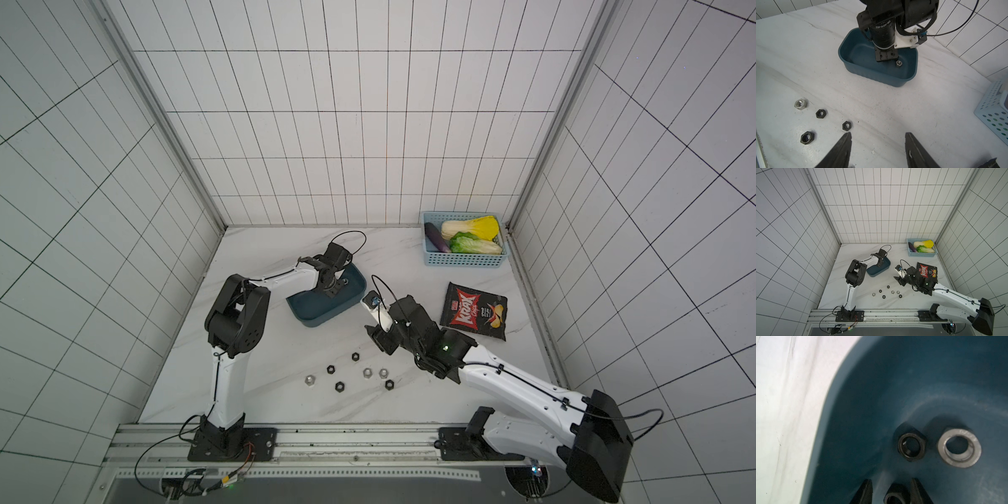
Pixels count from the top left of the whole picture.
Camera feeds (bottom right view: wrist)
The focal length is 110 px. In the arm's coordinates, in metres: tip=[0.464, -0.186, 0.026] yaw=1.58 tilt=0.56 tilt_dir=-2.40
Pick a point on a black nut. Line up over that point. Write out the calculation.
Black nut: pixel (897, 502)
Where the gripper would land: (891, 478)
Error right in the image ≈ 0.007 m
Error up in the image ≈ -0.016 m
Image right, in the arm's axes = (cos(yaw), sin(yaw)) = (cos(1.58), sin(1.58)) = (-0.009, 1.000)
Image up, in the arm's axes = (-sin(yaw), cos(yaw)) = (-1.000, -0.009)
Move = error right * image right + error up * image up = 0.007 * (-0.009, 1.000) + (-0.016) * (-1.000, -0.009) = (0.016, 0.007) m
New position = tip + move = (0.464, -0.186) + (0.016, 0.007) = (0.480, -0.179) m
Distance to move = sqrt(0.016^2 + 0.007^2) = 0.017 m
Lined up before moving (within 0.02 m)? 0.017 < 0.02, so yes
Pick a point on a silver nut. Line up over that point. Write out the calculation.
Silver nut: pixel (959, 447)
Where the gripper would land: (891, 478)
Error right in the image ≈ 0.051 m
Error up in the image ≈ 0.034 m
Image right, in the arm's axes = (cos(yaw), sin(yaw)) = (cos(1.58), sin(1.58)) = (-0.009, 1.000)
Image up, in the arm's axes = (-sin(yaw), cos(yaw)) = (-1.000, -0.009)
Move = error right * image right + error up * image up = 0.051 * (-0.009, 1.000) + 0.034 * (-1.000, -0.009) = (-0.034, 0.051) m
New position = tip + move = (0.464, -0.186) + (-0.034, 0.051) = (0.430, -0.135) m
Distance to move = sqrt((-0.034)^2 + 0.051^2) = 0.061 m
Lined up before moving (within 0.02 m)? 0.061 >= 0.02, so no
